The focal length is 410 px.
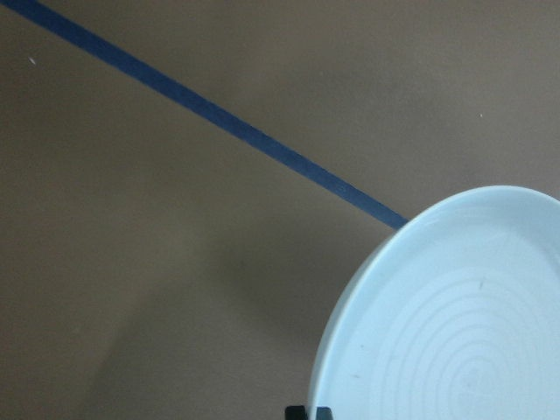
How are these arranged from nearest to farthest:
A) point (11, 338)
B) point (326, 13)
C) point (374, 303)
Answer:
1. point (374, 303)
2. point (11, 338)
3. point (326, 13)

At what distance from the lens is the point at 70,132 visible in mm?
200

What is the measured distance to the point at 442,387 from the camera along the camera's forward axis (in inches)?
7.28

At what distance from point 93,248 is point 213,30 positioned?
0.425 feet

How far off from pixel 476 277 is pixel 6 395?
9.37 inches

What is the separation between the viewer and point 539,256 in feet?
0.648

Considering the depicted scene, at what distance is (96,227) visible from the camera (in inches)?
8.20

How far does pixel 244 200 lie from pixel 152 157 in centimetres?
5.4

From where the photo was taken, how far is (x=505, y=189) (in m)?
0.177

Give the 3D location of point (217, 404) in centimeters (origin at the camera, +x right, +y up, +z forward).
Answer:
(-3.7, -11.2, 23.8)

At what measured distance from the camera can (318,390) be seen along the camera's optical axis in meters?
0.163

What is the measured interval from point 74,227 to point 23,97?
0.066 metres

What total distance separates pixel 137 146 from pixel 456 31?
8.05 inches

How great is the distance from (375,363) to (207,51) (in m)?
0.174

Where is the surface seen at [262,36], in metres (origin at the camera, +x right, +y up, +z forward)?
(-0.009, 0.096, 0.221)

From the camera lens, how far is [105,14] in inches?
7.83

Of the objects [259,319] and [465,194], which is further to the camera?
[259,319]

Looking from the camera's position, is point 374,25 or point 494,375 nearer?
point 494,375

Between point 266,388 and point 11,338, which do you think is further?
point 266,388

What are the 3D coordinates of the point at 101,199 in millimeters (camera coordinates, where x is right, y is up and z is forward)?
(-91, 6, 207)

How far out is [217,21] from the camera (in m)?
0.214

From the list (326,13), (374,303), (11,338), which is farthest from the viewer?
(326,13)

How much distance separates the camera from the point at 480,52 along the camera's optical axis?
0.855ft
